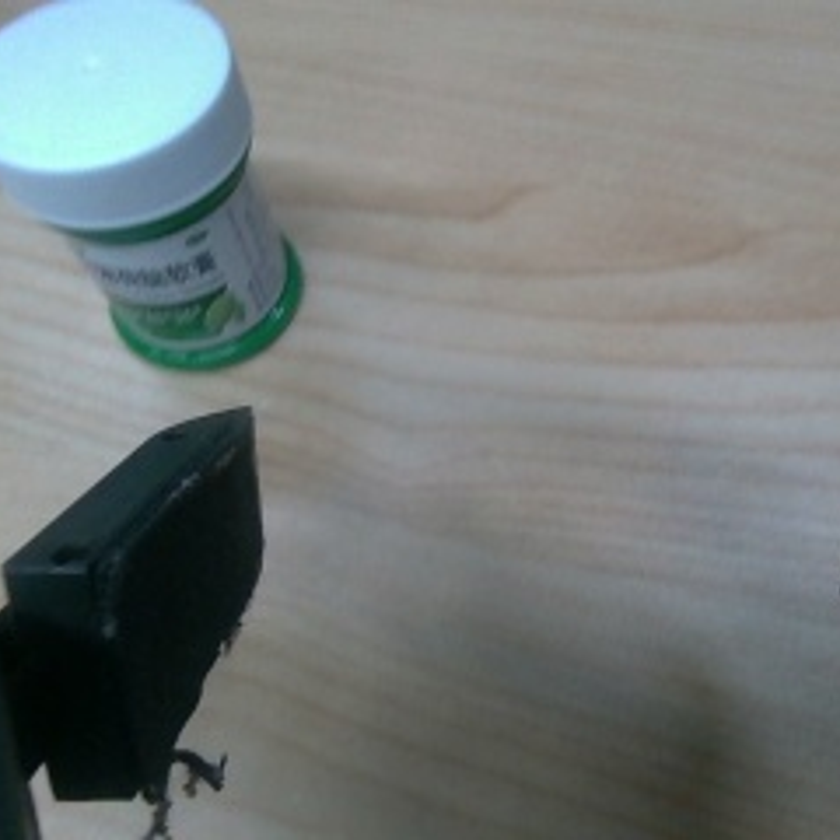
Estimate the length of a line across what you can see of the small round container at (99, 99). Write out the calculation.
True size ~ 3.4 cm
Edges: (67, 236), (245, 106)
Apparent size = sqrt((245 - 67)**2 + (236 - 106)**2) = 220 px
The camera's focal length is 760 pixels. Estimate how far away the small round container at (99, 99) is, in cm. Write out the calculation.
Distance from the camera = focal length * true size / apparent size = 760 * 3.4 / 220 = 11.7 cm
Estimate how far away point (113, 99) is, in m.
0.109
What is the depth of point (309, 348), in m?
0.155
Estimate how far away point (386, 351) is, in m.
0.154
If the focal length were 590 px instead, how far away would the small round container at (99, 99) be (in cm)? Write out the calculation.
Distance from the camera = focal length * true size / apparent size = 590 * 3.4 / 220 = 9.1 cm
